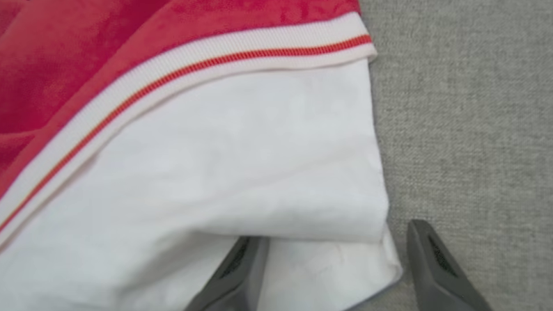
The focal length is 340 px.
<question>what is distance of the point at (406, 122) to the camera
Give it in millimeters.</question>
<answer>Roughly 102 mm from the viewpoint.</answer>
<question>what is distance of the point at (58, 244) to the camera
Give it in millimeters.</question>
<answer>Roughly 96 mm from the viewpoint.</answer>
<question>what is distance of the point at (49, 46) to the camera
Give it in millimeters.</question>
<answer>Roughly 115 mm from the viewpoint.</answer>
